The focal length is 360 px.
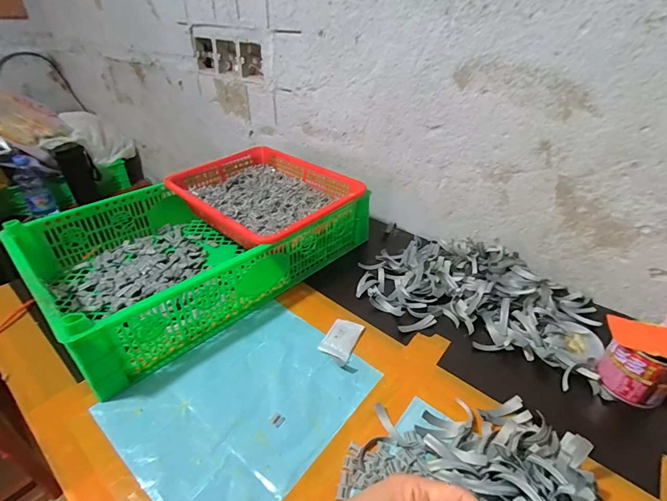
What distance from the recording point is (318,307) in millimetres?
524

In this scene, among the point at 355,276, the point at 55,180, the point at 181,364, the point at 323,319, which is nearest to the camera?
the point at 181,364

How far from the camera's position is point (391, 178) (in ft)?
2.25

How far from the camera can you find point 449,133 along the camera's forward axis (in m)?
0.58

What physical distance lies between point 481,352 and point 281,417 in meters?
0.27

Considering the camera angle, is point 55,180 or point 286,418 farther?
point 55,180

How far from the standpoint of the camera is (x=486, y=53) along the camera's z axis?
1.635 feet

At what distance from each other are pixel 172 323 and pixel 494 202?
502 mm

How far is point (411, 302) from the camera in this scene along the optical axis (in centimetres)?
53.7

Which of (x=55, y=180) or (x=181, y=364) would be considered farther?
(x=55, y=180)

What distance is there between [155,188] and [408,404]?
524mm

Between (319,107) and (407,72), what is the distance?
0.703ft

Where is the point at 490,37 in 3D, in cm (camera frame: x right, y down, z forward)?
(21.1, -28.6, 48.7)

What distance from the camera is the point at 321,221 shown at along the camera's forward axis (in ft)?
1.82

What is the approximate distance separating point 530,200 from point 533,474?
14.71 inches

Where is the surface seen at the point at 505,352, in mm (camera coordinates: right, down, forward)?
(218, 129, 460)

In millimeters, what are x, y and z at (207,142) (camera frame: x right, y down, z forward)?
(-363, -311, 1043)

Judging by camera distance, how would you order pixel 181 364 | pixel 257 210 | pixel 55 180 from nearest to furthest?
pixel 181 364, pixel 257 210, pixel 55 180

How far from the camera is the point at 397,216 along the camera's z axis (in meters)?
0.72

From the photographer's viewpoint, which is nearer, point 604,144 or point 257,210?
point 604,144

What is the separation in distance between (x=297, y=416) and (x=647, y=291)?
19.57 inches

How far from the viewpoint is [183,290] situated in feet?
1.37

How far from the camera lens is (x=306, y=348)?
0.46 m
